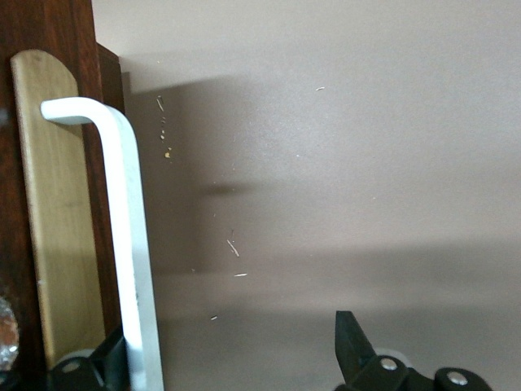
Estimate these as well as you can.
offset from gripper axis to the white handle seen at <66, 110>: Left by 7.0 cm and up by 10.1 cm
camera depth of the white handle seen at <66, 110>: 12.7 cm
